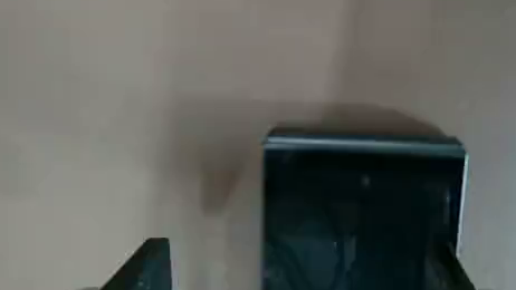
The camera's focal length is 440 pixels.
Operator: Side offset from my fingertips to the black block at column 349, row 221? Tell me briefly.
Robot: Looks like 0.7 inches to the right.
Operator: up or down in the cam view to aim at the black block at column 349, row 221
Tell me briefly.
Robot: Direction: up.
